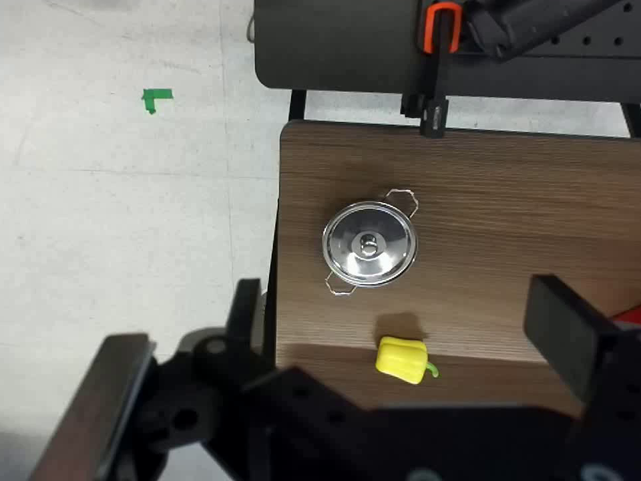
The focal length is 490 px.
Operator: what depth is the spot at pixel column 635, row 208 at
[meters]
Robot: Approximately 0.510 m
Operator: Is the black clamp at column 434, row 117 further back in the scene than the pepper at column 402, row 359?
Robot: No
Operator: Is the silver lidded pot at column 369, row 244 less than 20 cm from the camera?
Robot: No
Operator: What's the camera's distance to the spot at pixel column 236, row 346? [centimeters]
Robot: Approximately 11.5 cm
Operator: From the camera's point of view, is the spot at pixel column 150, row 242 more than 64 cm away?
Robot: Yes
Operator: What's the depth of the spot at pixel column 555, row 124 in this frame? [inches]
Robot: Approximately 43.7 in
